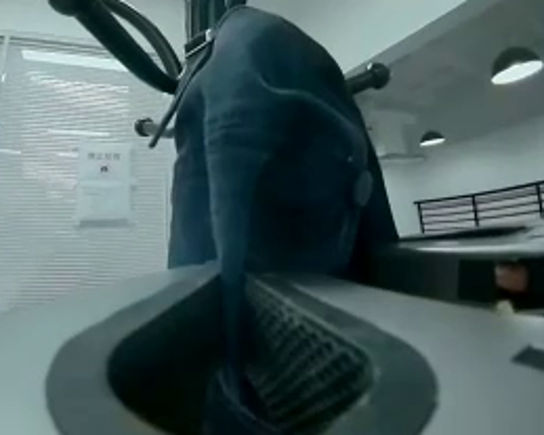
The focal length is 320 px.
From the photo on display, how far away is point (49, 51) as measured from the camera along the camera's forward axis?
146.5 centimetres

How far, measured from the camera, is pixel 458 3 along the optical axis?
128.4 centimetres

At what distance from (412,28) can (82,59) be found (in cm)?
204.5

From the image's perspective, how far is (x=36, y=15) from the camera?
1.406 metres

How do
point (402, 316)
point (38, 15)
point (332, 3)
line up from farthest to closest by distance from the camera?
1. point (332, 3)
2. point (38, 15)
3. point (402, 316)

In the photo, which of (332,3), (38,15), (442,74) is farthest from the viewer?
(442,74)

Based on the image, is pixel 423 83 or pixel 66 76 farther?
pixel 423 83

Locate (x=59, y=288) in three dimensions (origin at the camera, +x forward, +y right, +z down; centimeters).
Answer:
(158.8, -112.8, 46.4)

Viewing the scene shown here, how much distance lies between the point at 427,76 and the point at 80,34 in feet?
11.794

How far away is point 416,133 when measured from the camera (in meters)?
5.209

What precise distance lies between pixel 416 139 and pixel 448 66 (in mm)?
2461

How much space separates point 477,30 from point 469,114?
2.396 meters

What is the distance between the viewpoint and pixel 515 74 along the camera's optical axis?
239.1 cm

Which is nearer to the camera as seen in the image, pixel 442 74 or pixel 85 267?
pixel 85 267

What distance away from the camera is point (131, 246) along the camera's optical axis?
1.794 m

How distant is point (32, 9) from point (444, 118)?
17.813ft

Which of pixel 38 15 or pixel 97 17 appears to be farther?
pixel 38 15

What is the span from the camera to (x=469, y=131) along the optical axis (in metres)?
5.273

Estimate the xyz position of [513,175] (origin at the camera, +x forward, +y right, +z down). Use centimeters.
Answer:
(507.1, 423.8, -44.2)

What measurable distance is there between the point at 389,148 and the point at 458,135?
1.327 meters

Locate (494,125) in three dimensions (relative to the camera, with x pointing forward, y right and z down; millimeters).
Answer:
(4988, 3963, -1334)

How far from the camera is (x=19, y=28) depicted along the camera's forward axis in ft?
4.464

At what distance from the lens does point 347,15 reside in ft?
6.215
